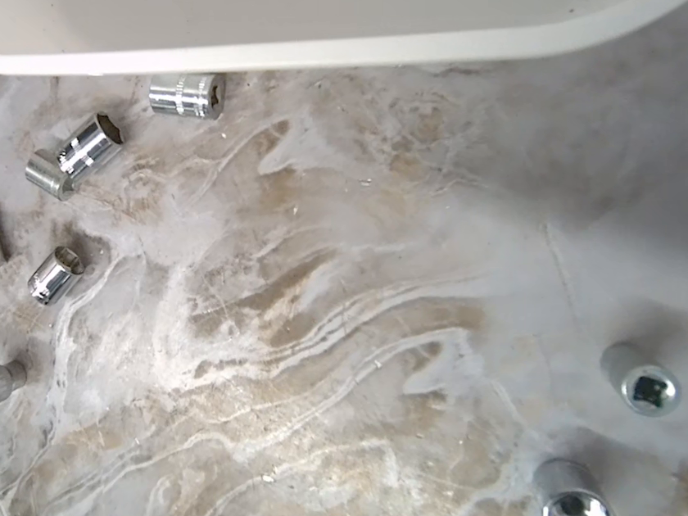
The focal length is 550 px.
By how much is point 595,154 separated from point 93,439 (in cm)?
22.5

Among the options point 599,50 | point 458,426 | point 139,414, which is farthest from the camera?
point 139,414

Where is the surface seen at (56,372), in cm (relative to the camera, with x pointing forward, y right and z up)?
(23.9, -13.6, -5.1)

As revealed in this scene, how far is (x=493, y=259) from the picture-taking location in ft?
0.672

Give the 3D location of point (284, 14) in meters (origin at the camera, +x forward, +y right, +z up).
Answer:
(0.201, -0.023, 0.084)

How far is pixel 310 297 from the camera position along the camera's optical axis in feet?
0.708

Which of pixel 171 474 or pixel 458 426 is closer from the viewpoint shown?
pixel 458 426

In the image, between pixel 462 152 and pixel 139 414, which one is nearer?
pixel 462 152

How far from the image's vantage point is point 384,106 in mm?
204

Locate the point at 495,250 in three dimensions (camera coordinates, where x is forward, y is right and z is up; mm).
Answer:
(204, 48, 3)

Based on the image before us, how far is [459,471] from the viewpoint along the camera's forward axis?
0.215 m

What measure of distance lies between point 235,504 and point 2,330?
0.447ft

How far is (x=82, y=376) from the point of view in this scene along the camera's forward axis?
23.7 centimetres

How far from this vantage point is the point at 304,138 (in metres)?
0.209

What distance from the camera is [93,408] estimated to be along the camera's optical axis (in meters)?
0.237

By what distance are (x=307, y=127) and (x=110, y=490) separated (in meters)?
0.177

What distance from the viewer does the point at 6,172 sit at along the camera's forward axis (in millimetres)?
232

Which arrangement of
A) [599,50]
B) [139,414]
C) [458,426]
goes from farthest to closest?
[139,414], [458,426], [599,50]

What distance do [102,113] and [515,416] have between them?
0.635 ft

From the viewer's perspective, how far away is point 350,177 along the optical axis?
0.209 meters

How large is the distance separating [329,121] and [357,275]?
54 mm

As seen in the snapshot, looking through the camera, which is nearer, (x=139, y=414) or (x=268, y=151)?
(x=268, y=151)

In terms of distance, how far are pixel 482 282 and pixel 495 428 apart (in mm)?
48
